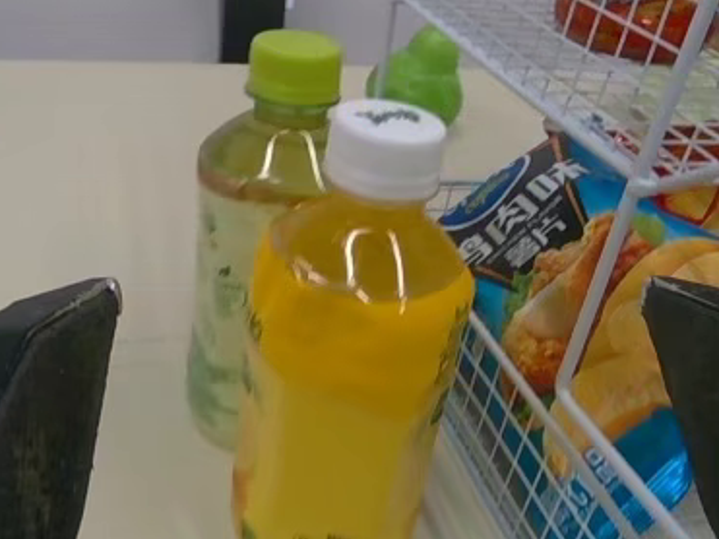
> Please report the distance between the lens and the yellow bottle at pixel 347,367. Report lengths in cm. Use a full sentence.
From where the picture was taken, the yellow bottle at pixel 347,367 is about 20.8 cm away.
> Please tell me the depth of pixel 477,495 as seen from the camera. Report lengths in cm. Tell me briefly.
The depth of pixel 477,495 is 31.9 cm.
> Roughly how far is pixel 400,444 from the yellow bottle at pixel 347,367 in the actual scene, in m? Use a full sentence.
Measured point to point, pixel 400,444 and the yellow bottle at pixel 347,367 are 0.036 m apart.
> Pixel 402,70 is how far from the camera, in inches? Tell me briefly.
Pixel 402,70 is at a depth of 23.0 in.
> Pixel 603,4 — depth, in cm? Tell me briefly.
The z-distance from the camera to pixel 603,4 is 28.4 cm.
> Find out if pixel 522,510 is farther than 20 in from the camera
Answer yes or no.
No.
